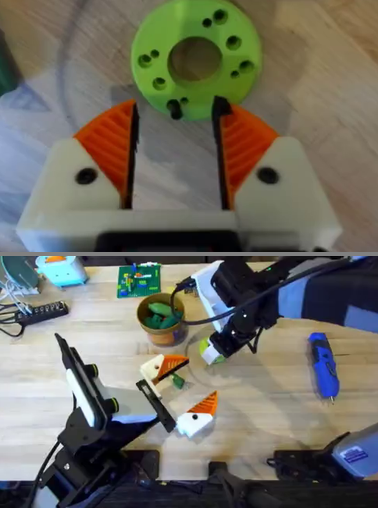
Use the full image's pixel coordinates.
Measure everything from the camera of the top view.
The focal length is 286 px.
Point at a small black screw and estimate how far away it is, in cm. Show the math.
Location: (176, 109)
Edges: (171, 100), (179, 119)
Size in the image = √((179 − 171)² + (119 − 100)²) = 21 px
True size ≈ 1.5 cm
Depth = focal length × true size / size in the image = 286 × 1.5 / 21 = 20.4 cm
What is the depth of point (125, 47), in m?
0.218
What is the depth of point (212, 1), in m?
0.180
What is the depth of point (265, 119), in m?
0.237
